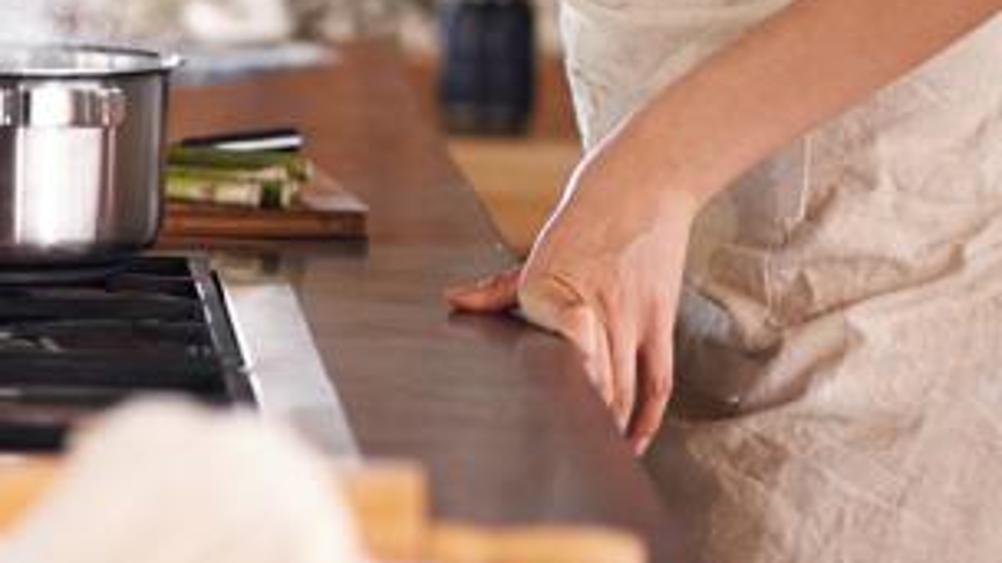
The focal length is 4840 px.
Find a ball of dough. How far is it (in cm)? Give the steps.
Pixel: (186, 544)
Endpoints: (8, 544), (360, 548)
Apparent span = √((360 − 8)² + (548 − 544)²) = 352 px
Real span ≈ 11.8 cm
Depth = focal length × real span ÷ apparent span = 4840 × 11.8 ÷ 352 = 162.2 cm
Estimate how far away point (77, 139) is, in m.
2.283
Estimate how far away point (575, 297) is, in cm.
220.5
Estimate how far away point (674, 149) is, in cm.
220.5
